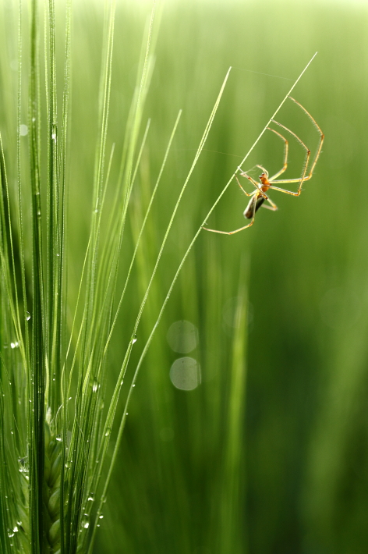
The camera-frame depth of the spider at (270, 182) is 10.8cm.
